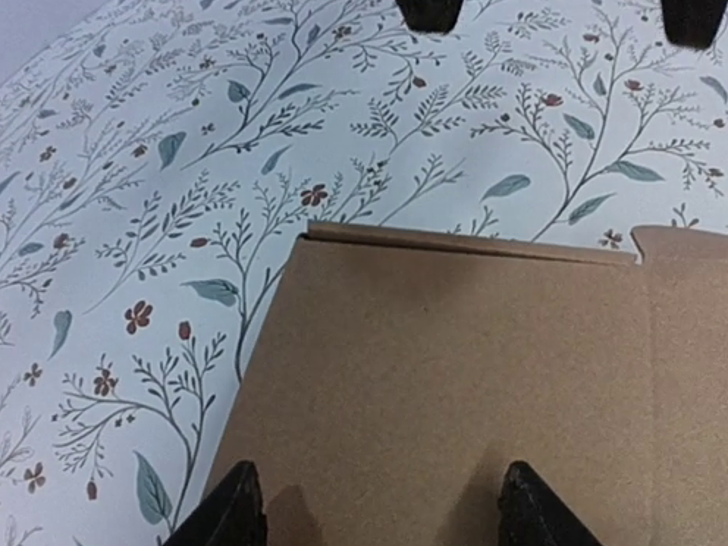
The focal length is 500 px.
If the gripper is at the image centre, which way, left or right, must it move in the image to get away from the cardboard at pixel (664, 386)? -> left
Would a gripper entering from the left border of the photo reach the flowered table cloth at pixel (115, 209) sooner than one entering from the right border? -> yes
Seen through the back of a slide of this image, which side holds the cardboard at pixel (664, 386), right or left? -> left
If this photo were flipped top-to-bottom, on which side of centre would the flowered table cloth at pixel (115, 209) be: left or right? -> left
